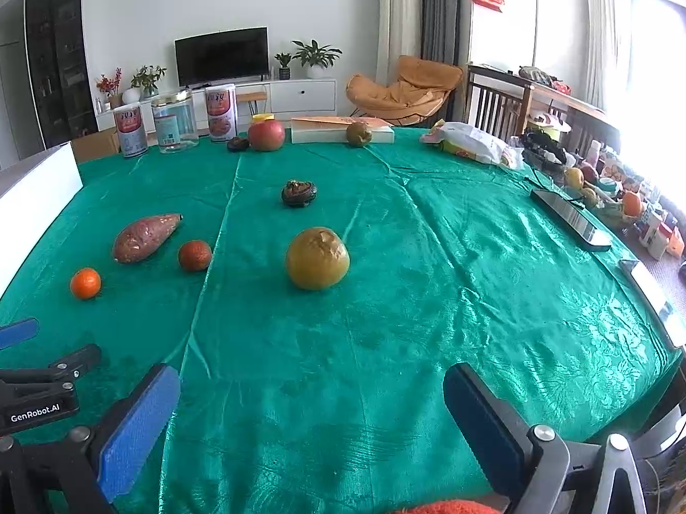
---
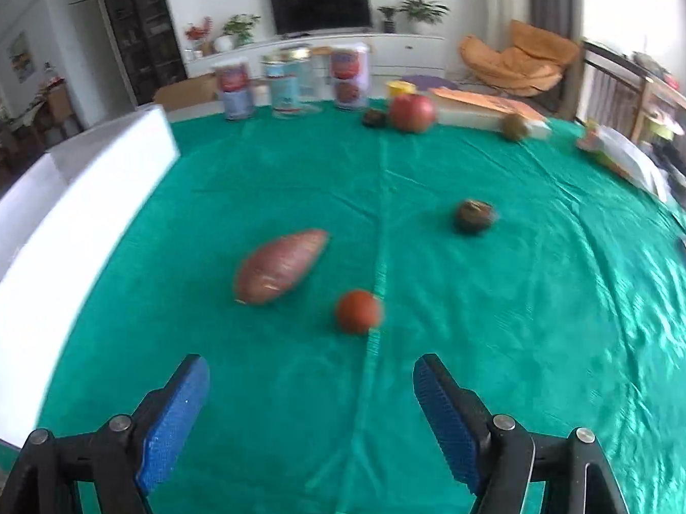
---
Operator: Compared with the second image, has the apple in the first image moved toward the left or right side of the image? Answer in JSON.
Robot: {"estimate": "left"}
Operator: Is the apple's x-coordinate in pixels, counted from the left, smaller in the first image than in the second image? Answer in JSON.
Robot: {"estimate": "yes"}
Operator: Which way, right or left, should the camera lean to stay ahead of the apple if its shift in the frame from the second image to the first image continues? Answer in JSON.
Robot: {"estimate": "left"}
